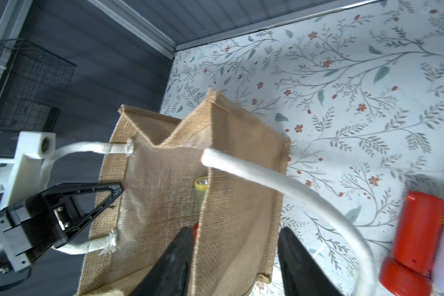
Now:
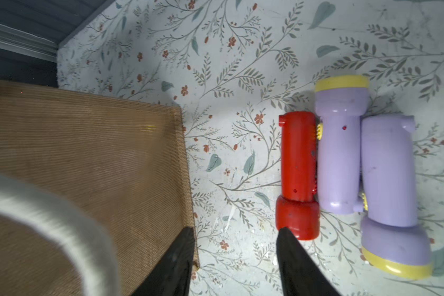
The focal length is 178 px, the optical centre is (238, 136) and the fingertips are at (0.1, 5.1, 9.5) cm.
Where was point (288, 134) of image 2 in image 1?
[414, 210]
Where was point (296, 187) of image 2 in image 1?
[416, 258]
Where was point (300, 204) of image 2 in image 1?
[417, 275]
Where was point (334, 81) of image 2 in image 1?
out of view
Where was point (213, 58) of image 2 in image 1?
[337, 114]
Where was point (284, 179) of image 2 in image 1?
[398, 245]
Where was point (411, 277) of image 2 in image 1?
out of view
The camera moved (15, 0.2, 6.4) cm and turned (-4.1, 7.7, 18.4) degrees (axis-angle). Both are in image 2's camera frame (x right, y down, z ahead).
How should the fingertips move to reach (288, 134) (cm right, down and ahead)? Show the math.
In image 1: (414, 210)
Lens distortion: small
Without the rotation = (414, 210) rotated by (4.1, -7.7, -18.4) degrees = (380, 141)
Parallax in x = 380 - 288 = 92 px
Pixels from centre = 380 - 238 = 142 px
Depth = (focal length * move right - pixels from centre * move ahead) / parallax = (178 * 15 - 142 * 6.4) / 92 = (2670 - 908.8) / 92 = 1761.2 / 92 = 19.1 cm
Right of the camera = (x - centre x) * depth / focal length = (288 - 238) * 19.1 / 178 = 5.4 cm
Down from the camera = (y - centre y) * depth / focal length = (134 - 136) * 19.1 / 178 = -0.2 cm
Offset = (right, down, depth) - fingertips = (5.4, -0.2, 19.1) - (0.1, 5.1, 9.5) = (5.3, -5.3, 9.6) cm
If I closed now, would that point be between the fingertips? no
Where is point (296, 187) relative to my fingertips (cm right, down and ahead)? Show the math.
In image 1: (416, 258)
Lens distortion: small
Without the rotation = (416, 258) rotated by (4.1, -7.7, -18.4) degrees = (391, 179)
Parallax in x = 391 - 296 = 95 px
Pixels from centre = 391 - 238 = 153 px
Depth = (focal length * move right - pixels from centre * move ahead) / parallax = (178 * 15 - 153 * 6.4) / 95 = (2670 - 979.2) / 95 = 1690.8 / 95 = 17.8 cm
Right of the camera: about 5.8 cm
Down from the camera: about 4.7 cm
Offset = (right, down, depth) - fingertips = (5.8, 4.7, 17.8) - (0.1, 5.1, 9.5) = (5.7, -0.4, 8.3) cm
If I closed now, would that point be between the fingertips? no
